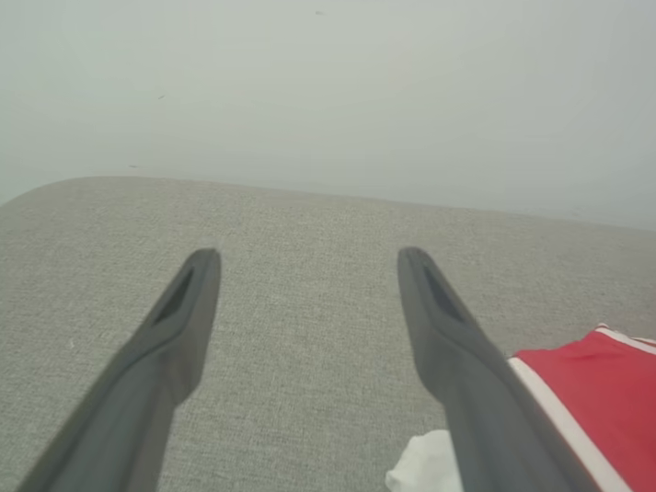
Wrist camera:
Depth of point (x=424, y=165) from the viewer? 61.6 cm
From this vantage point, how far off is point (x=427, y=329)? 8.4 cm
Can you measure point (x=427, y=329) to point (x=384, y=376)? 18.2 cm
